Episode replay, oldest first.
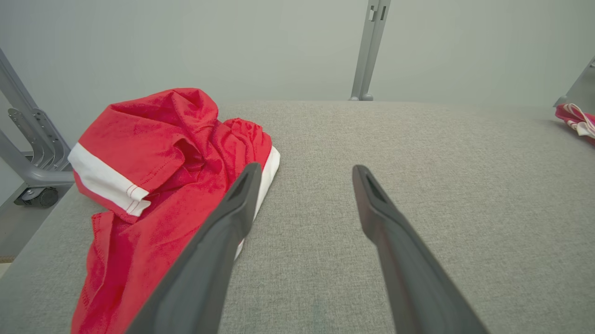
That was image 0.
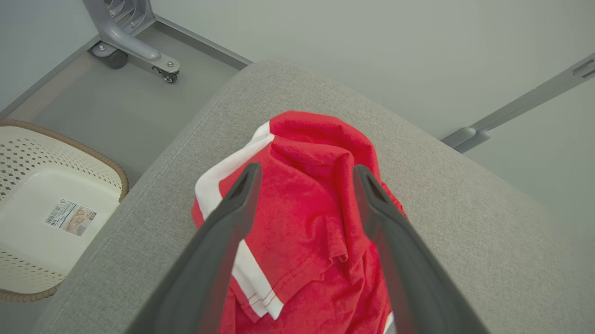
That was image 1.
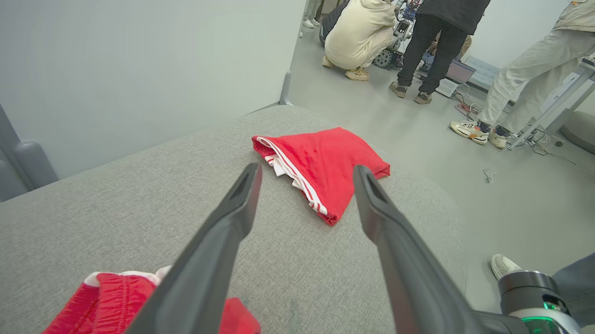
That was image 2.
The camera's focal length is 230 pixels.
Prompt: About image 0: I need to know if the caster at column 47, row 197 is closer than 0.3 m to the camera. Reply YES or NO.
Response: NO.

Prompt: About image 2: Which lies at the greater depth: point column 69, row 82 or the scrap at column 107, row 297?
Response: Point column 69, row 82.

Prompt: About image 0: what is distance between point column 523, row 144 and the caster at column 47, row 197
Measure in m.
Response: 1.134 m.

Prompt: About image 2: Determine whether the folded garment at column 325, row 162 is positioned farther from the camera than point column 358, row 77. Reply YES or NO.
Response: NO.

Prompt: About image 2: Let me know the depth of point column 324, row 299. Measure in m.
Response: 0.229 m.

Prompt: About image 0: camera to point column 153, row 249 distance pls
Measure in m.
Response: 0.175 m.

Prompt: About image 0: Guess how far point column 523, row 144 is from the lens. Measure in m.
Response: 0.331 m.

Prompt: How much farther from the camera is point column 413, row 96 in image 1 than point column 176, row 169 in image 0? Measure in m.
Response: 0.357 m.

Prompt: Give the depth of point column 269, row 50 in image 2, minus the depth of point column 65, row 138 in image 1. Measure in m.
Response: 0.478 m.

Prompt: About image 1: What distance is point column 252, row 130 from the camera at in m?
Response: 0.248 m.

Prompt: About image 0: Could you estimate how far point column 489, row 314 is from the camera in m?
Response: 0.167 m.

